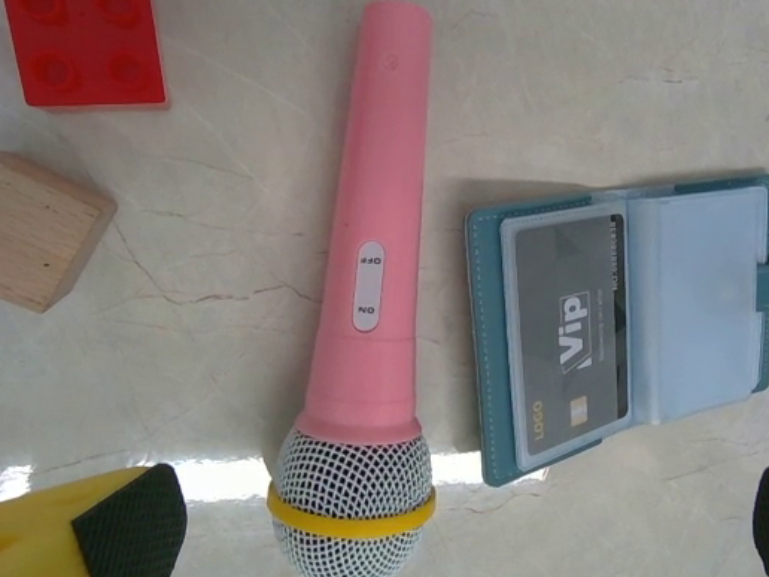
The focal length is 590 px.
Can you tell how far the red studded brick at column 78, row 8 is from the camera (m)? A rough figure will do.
I'd say 0.14 m.
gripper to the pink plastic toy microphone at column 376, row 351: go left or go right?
For the pink plastic toy microphone at column 376, row 351, it's left.
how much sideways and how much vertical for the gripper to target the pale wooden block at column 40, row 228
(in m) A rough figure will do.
Shift it 0.10 m to the left and 0.02 m up.
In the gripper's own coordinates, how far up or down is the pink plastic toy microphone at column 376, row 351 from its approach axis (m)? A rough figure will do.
In the gripper frame, the vertical correction needed to align with the pink plastic toy microphone at column 376, row 351 is 0.02 m down.
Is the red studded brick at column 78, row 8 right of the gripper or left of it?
Hmm, left.
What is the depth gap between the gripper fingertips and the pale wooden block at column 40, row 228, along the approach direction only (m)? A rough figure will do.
Something like 0.06 m.
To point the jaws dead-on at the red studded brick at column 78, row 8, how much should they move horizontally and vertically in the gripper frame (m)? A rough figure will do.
To line the gripper up with the red studded brick at column 78, row 8 in its own frame, it should move 0.10 m to the left and 0.07 m up.
